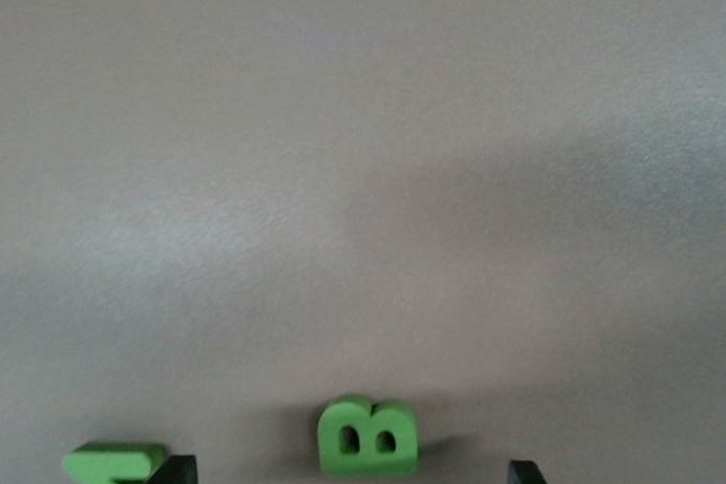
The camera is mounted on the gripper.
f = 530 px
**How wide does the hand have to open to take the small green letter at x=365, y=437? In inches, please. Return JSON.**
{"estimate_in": 1.2}

